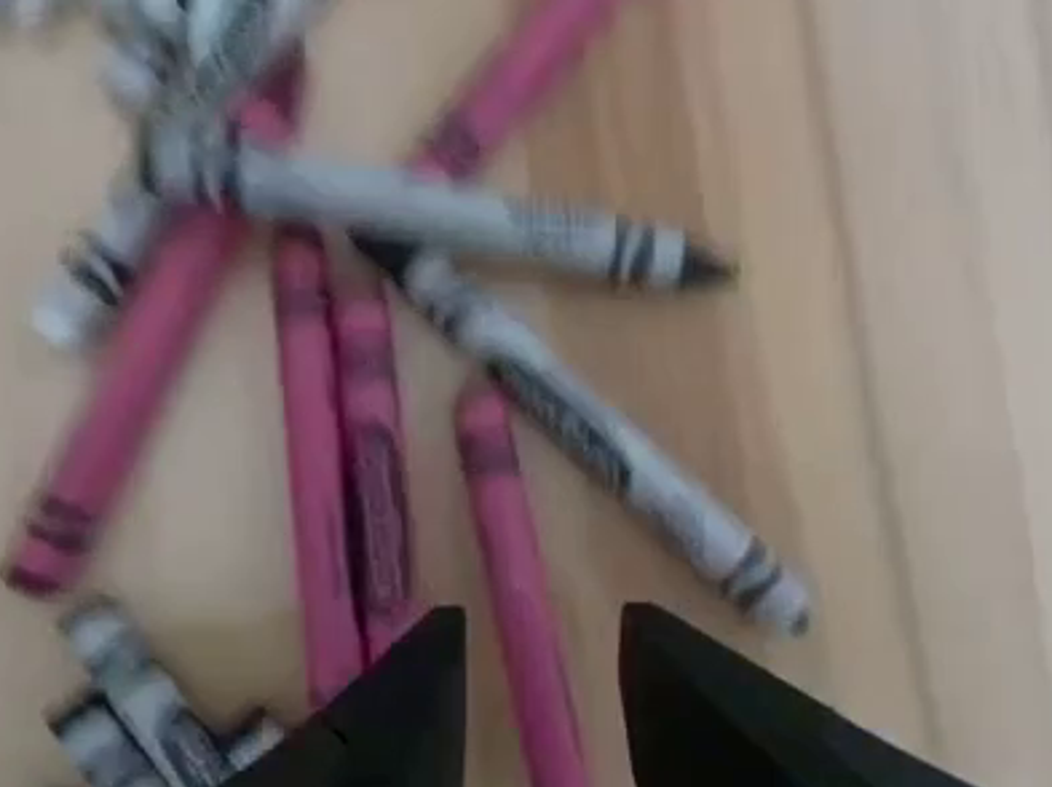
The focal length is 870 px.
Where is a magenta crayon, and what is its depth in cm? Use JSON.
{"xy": [544, 713], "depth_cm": 12.7}
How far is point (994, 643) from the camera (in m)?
0.137
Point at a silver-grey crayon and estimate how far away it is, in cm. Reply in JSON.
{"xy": [587, 426], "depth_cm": 13.0}
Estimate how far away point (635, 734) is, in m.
0.098
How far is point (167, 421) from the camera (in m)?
0.132
